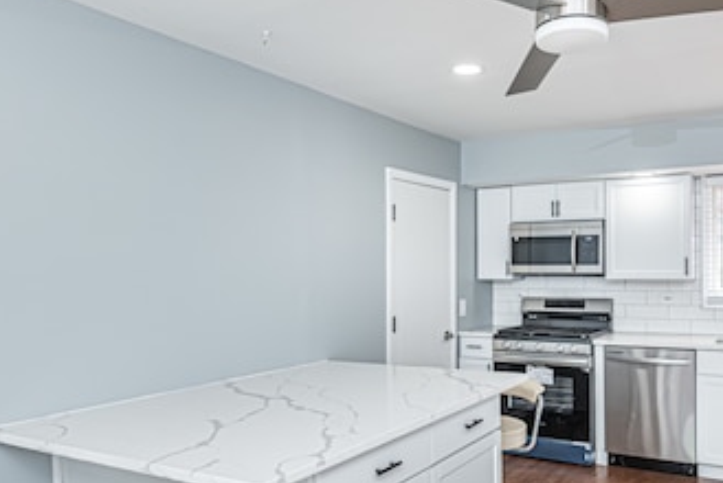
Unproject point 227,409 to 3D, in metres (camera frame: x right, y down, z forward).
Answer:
(-0.48, 0.62, 2.48)

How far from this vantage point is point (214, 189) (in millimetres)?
3140

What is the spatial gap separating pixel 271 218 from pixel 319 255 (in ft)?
1.34

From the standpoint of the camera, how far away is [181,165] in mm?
3006

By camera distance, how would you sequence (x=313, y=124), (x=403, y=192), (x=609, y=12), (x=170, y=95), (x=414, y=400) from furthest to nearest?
(x=403, y=192)
(x=313, y=124)
(x=170, y=95)
(x=414, y=400)
(x=609, y=12)

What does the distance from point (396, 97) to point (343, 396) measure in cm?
192

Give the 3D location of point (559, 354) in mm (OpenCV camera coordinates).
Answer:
(1399, 799, 4456)

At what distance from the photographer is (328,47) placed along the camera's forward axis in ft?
10.1

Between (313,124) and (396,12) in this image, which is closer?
(396,12)

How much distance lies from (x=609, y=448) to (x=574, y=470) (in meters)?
0.29

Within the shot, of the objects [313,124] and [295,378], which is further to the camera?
[313,124]

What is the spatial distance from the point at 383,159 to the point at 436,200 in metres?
0.73

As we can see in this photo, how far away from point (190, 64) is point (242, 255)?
863 millimetres

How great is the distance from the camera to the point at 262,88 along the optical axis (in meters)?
3.43

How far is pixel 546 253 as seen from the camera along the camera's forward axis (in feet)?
16.1

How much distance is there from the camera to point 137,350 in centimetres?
276

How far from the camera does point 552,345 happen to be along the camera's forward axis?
4.50 metres

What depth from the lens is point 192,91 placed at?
3.09 meters

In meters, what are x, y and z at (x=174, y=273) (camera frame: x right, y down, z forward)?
(-0.76, 0.15, 2.93)

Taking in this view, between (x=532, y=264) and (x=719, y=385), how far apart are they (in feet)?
5.36

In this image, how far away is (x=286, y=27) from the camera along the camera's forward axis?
2856 millimetres

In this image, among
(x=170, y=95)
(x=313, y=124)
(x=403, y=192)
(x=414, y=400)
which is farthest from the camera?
(x=403, y=192)

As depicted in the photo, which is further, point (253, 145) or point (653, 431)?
point (653, 431)
